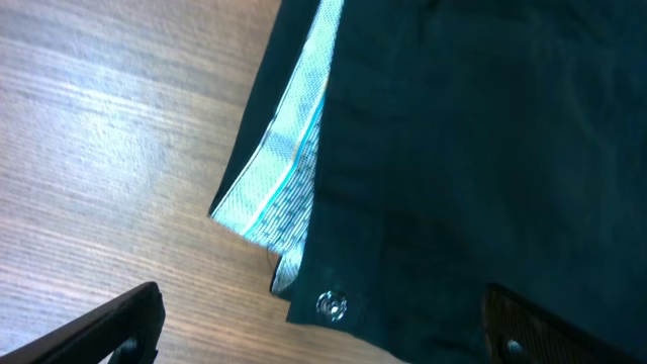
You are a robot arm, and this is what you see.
**How far is the surface at (180,58) located from the surface at (148,40)?**
0.020 m

**Please tell me the depth of the surface at (148,40) as seen from the camera.
A: 0.280 m
B: 0.185 m
C: 0.424 m
D: 0.123 m**
B: 0.185 m

**Does the surface at (93,325) appear deeper in the image than the surface at (227,51)?
A: No
B: Yes**
A: No

**distance from camera to the surface at (37,251)?
A: 0.173 m
B: 0.081 m
C: 0.373 m**
A: 0.173 m

**How far does the camera sit from the surface at (180,58)?
A: 0.188 m
B: 0.362 m**
A: 0.188 m

**Tell me how far it is between the surface at (326,35) and the surface at (227,51).
A: 0.097 m
B: 0.037 m
C: 0.023 m
D: 0.060 m**
D: 0.060 m

**If I'm looking through this camera, how far away is the surface at (361,30)?
A: 0.421 m
B: 0.206 m**
B: 0.206 m

